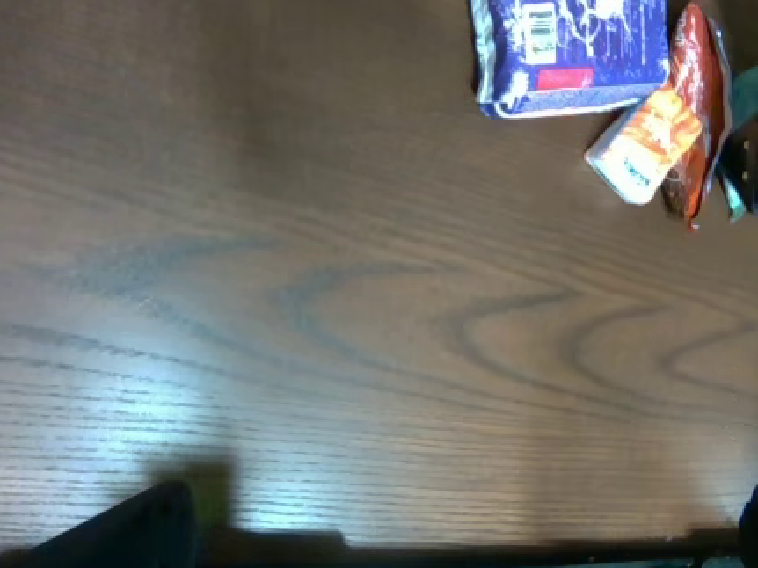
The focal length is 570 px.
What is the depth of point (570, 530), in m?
0.463
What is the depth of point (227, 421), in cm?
34.5
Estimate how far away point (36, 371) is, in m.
0.302
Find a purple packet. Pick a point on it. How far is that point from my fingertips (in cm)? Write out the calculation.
Where the fingertips would meet: at (459, 513), depth ≈ 9.5 cm
Purple packet: at (574, 48), depth ≈ 34.8 cm
Forward = object depth - fingertip depth = 34.8 - 9.5 = 25.3 cm
Right of the fingertips ≈ 6.7 cm
Down from the fingertips ≈ -19.4 cm
Distance = sqrt(forward^2 + right^2 + down^2) = sqrt(25.3^2 + 6.7^2 + (-19.4)^2) = 32.6 cm
